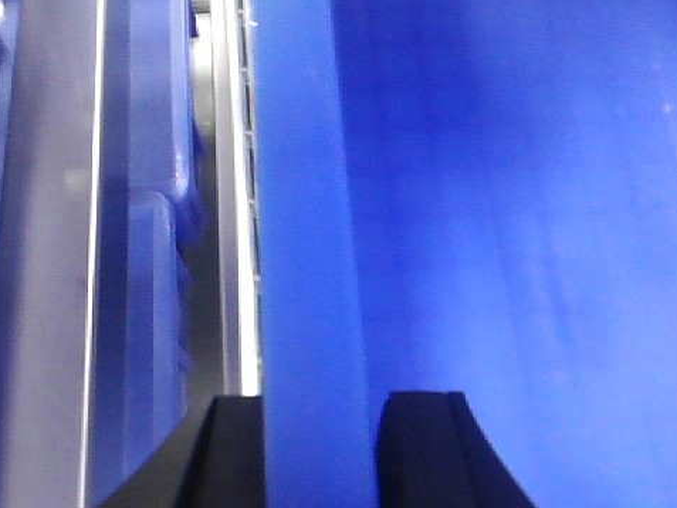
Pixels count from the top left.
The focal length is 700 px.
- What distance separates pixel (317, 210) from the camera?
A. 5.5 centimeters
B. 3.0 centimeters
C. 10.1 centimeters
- C
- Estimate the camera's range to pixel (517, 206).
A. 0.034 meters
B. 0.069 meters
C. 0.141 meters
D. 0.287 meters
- D
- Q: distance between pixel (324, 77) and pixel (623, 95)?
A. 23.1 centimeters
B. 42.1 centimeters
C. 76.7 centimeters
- A
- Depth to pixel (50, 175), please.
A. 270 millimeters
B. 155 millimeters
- A
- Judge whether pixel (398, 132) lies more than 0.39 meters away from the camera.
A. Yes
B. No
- B
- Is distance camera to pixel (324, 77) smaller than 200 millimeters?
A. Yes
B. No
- A
